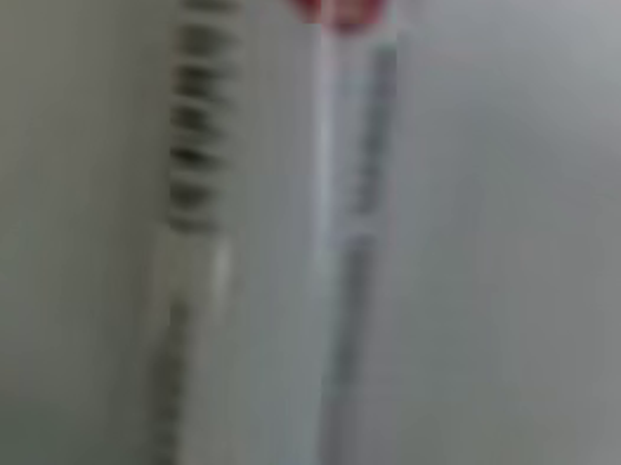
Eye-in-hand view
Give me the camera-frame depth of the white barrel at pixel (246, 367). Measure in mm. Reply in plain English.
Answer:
It's about 97 millimeters away.
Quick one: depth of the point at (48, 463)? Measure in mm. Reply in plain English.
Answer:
Close to 112 millimeters.
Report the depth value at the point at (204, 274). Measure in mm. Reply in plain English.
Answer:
Maybe 96 millimeters.
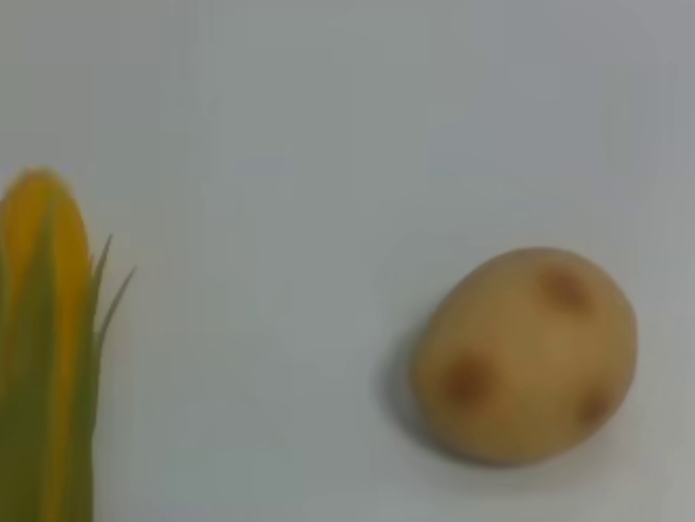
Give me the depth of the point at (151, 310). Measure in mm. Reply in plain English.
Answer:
It's about 470 millimeters away.
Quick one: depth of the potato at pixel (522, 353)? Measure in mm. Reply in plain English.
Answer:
Close to 388 millimeters.
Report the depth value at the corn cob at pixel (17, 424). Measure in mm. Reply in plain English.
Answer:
Maybe 396 millimeters.
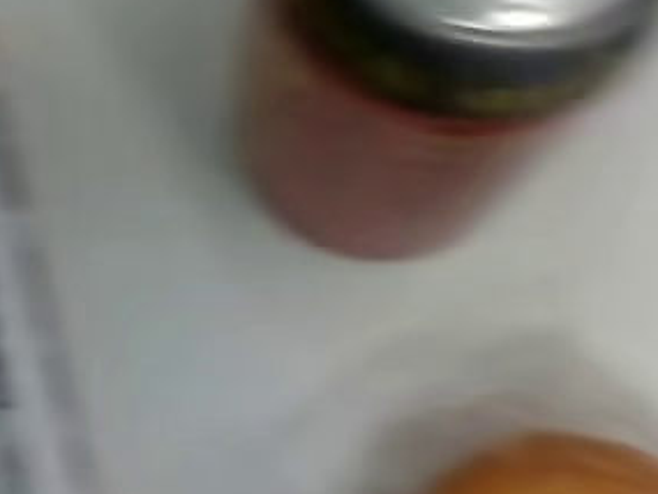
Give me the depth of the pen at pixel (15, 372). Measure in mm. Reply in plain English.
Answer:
It's about 263 millimeters away.
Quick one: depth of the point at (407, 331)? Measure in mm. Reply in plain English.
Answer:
Close to 284 millimeters.
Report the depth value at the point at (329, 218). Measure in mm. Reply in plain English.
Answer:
Maybe 260 millimeters.
